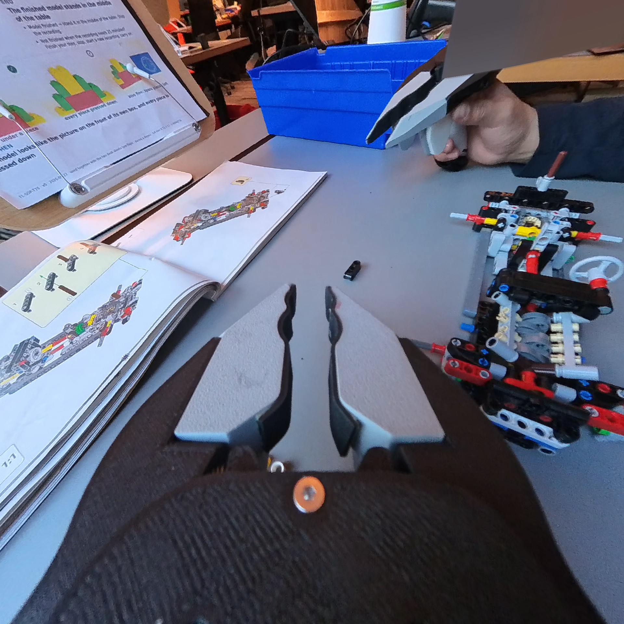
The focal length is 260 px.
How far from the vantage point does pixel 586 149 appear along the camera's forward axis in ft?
0.966

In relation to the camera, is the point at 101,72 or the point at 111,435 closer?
the point at 111,435

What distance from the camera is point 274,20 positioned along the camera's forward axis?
2620mm

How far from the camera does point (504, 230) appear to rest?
24.0 centimetres

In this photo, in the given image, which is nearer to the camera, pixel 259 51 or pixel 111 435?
pixel 111 435

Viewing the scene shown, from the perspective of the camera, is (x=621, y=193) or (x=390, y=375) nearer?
(x=390, y=375)

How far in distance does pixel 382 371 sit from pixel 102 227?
445mm

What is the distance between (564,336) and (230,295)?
0.823 ft

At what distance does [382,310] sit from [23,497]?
0.865 ft

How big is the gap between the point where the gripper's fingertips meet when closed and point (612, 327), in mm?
223

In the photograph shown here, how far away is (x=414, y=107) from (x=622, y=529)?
0.345 metres

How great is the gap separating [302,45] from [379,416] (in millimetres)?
876

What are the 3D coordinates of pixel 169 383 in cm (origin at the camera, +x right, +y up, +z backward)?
(-4.2, -2.1, -7.7)

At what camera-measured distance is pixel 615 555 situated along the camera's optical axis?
119 mm

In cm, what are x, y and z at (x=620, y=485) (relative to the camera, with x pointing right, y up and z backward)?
(15.8, -8.9, -13.4)

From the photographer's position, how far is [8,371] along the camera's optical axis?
21.5cm

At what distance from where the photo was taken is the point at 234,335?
95 millimetres

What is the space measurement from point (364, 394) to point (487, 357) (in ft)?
0.401

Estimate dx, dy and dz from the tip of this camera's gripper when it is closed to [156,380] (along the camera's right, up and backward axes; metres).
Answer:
(-0.122, -0.069, -0.053)

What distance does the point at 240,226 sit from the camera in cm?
32.6

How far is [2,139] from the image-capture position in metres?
0.248

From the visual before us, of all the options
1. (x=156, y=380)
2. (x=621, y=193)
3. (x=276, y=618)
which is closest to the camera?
(x=276, y=618)

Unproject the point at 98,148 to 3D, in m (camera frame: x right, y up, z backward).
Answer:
(-0.244, 0.188, -0.300)

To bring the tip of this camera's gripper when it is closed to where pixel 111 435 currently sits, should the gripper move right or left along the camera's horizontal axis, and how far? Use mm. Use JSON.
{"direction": "left", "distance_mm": 138}

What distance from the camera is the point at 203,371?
0.081 m

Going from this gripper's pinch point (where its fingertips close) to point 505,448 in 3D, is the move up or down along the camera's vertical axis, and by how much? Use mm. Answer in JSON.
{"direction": "down", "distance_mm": 47}

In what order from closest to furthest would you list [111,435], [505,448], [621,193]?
[505,448] < [111,435] < [621,193]
